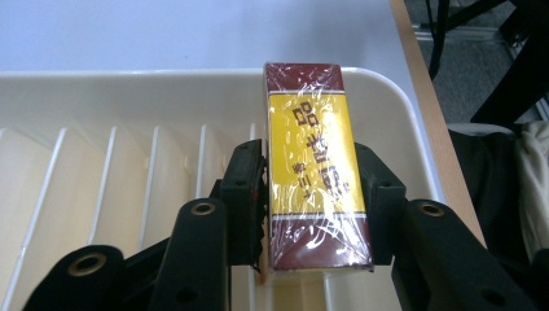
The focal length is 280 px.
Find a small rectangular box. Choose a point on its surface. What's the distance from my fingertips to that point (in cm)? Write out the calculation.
Where the fingertips would meet: pixel (298, 174), depth ≈ 11.4 cm
Small rectangular box: pixel (317, 166), depth ≈ 6.3 cm
Forward = object depth - fingertip depth = 6.3 - 11.4 = -5.1 cm
Right of the fingertips ≈ 0.0 cm
Down from the fingertips ≈ -0.5 cm
Total distance = √(forward² + right² + down²) = √((-5.1)² + 0.0² + (-0.5)²) = 5.1 cm
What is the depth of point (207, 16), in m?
0.28
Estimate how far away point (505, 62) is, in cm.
103.9
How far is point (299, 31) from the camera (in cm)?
27.8
